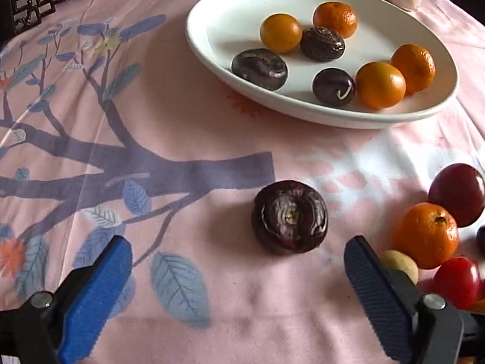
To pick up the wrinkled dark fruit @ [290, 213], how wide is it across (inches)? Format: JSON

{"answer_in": 1.5}

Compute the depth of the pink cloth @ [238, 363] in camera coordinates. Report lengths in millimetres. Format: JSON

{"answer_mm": 117}

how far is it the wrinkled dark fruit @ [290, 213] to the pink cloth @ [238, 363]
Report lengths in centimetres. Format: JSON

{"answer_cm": 7.9}

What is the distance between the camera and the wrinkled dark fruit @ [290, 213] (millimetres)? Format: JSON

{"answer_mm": 151}

